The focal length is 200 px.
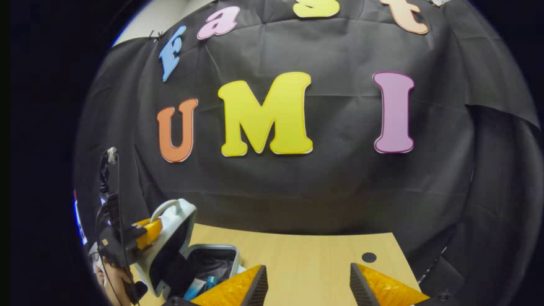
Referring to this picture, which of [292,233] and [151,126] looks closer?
[292,233]

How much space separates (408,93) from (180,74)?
1035mm

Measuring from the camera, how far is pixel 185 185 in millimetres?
923

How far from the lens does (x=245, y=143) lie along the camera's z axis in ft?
2.49

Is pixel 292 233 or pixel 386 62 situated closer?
pixel 386 62

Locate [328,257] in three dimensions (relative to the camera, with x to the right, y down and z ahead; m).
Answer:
(0.184, 0.412, 0.569)

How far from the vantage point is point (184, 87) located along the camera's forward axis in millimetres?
869

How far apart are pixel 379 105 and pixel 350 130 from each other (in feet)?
0.48

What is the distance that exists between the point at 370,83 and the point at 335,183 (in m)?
0.43

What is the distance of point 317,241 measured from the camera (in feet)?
2.22

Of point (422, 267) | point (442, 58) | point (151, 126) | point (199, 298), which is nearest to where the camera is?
point (199, 298)

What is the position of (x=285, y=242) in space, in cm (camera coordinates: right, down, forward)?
(4.4, 39.8, 69.4)

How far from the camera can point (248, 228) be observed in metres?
0.82

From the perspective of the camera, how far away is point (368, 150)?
0.60 metres

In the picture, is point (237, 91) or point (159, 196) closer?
point (237, 91)

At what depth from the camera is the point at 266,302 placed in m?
0.40

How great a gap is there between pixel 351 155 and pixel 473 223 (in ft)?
2.30

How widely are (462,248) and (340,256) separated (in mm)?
646

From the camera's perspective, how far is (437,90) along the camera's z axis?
0.52m

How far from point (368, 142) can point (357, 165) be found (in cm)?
10.1

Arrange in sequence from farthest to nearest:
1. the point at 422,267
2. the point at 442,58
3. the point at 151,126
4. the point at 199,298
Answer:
the point at 151,126
the point at 422,267
the point at 442,58
the point at 199,298

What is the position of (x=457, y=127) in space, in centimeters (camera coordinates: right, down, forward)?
(72.5, -15.9, 51.5)

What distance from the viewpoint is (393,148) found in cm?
57.6
